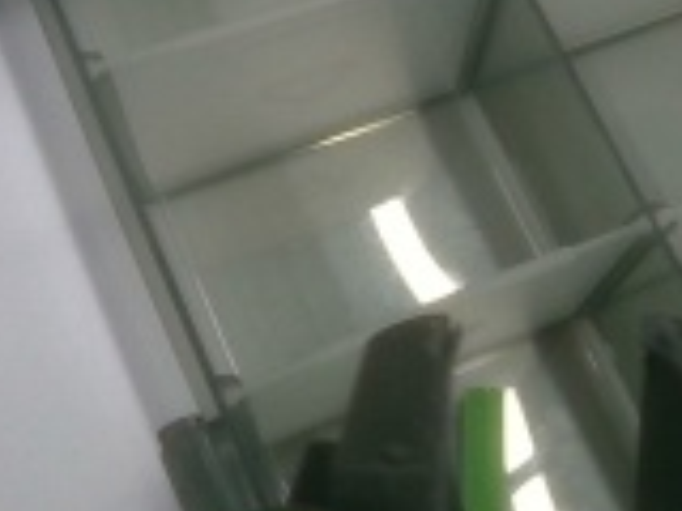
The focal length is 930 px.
[request] Of pixel (78, 168) and the box near (309, 53), which is a longer way from the camera?
1) the box near (309, 53) 2) pixel (78, 168)
[reply] 2)
[request] Given 2.4 inches, is pixel (313, 70) nearer the camera than that?
1) Yes 2) No
[reply] 2)
[request] Measure the box near (309, 53) to pixel (78, 168), straight line.
1) 1 inch 2) 2 inches
[reply] 2)
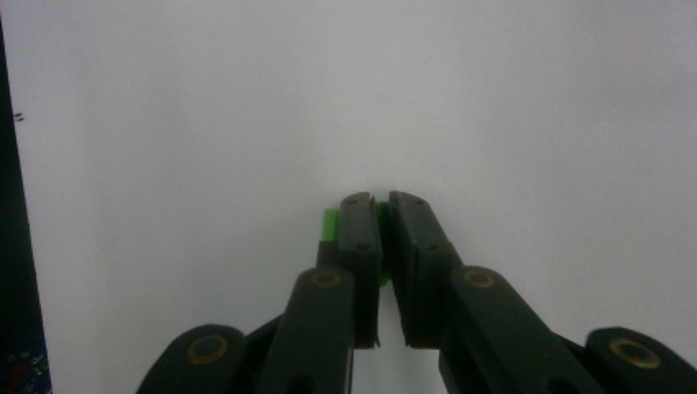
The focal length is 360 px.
[request] Of the white table sheet near (495, 107) and pixel (447, 253), which is a longer way from the camera?
1) the white table sheet near (495, 107) 2) pixel (447, 253)
[reply] 1)
[request] Given 2 inches, is pixel (36, 357) nearer the camera than that?
1) No 2) Yes
[reply] 1)
[request] Measure the white table sheet near (495, 107) to pixel (265, 127), straight line.
1) 5 inches 2) 2 inches 3) 8 inches 4) 3 inches
[reply] 4)
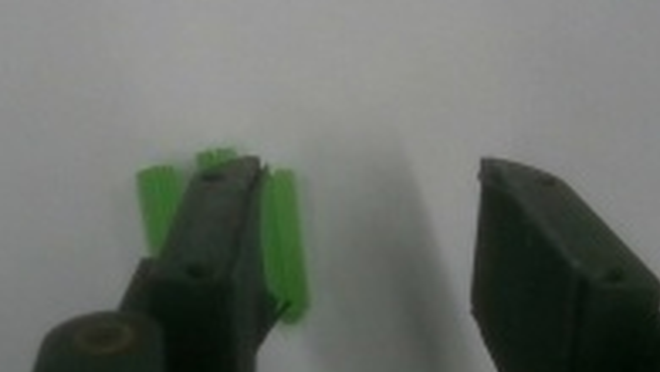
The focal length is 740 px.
[request] Given 3 inches, is pixel (546, 32) nearer the camera than that?
1) No 2) Yes
[reply] 1)
[request] Measure pixel (651, 241) to pixel (79, 231), straight line.
1) 2 inches 2) 1 inch 3) 4 inches
[reply] 3)
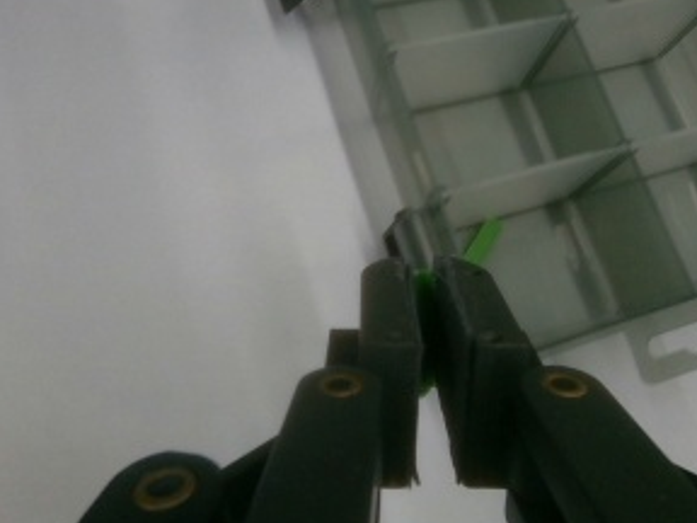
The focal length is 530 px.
[request] Given 3 inches, is the box near (608, 156) nearer the camera than that?
1) No 2) Yes
[reply] 1)
[request] Measure pixel (533, 88) to the box near (608, 156), straight line.
1) 1 inch 2) 2 inches
[reply] 2)
